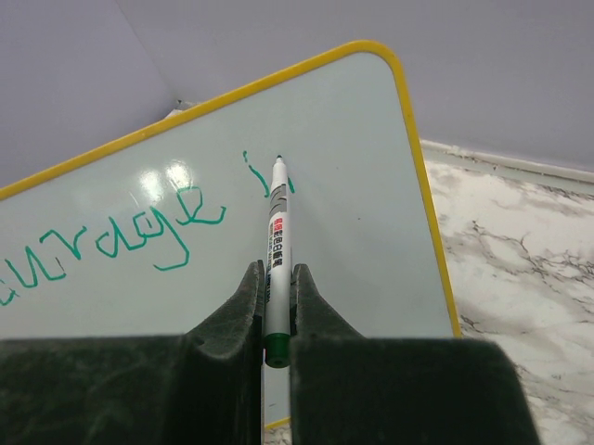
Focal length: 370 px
From the surface at (348, 137) to the surface at (399, 139) it is 3.2 cm.
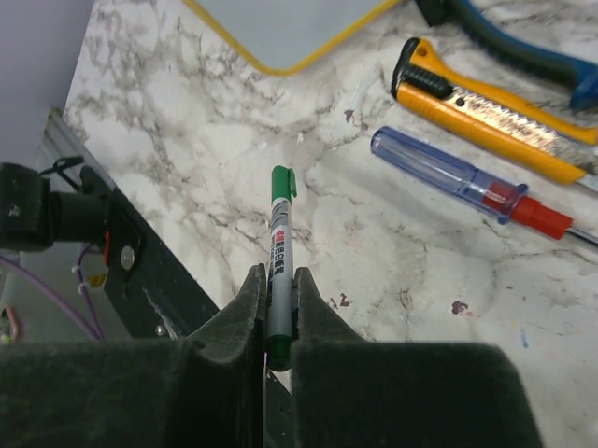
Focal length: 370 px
From the surface at (40, 73) to the surface at (388, 158) it is 62.9 cm.
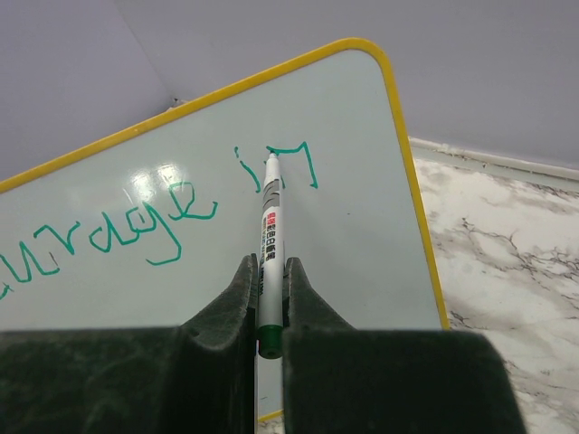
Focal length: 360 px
From the surface at (118, 289) to the surface at (177, 178) it is 9.7 cm.
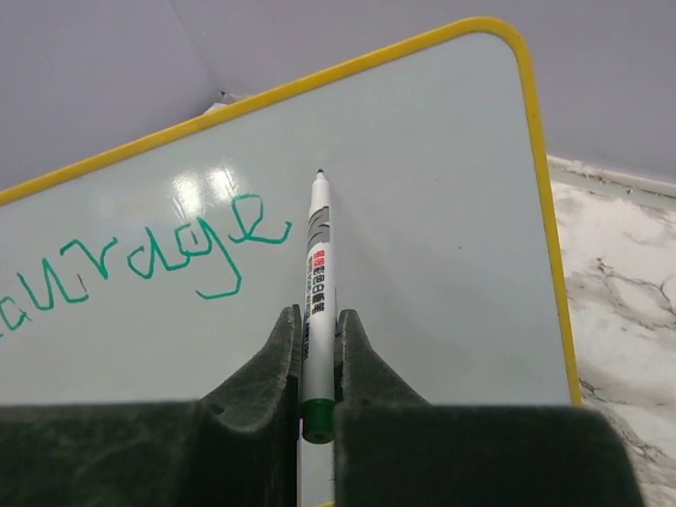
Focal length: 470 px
From the surface at (376, 189) to the surface at (304, 268) it is 5.7 cm.
